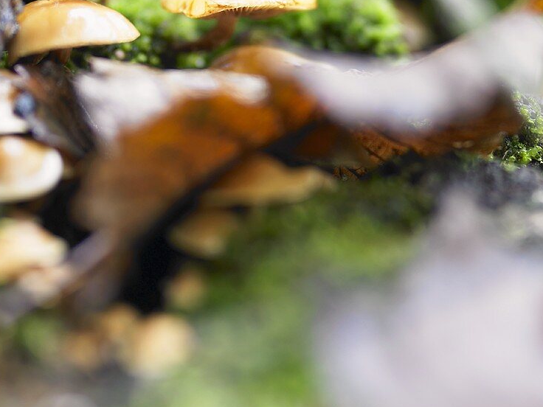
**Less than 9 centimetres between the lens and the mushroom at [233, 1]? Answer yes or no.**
No.

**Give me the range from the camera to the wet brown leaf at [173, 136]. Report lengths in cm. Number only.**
14.8

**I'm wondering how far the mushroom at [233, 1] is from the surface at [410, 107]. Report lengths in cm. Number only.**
6.1

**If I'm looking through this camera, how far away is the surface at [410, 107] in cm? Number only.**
15.4

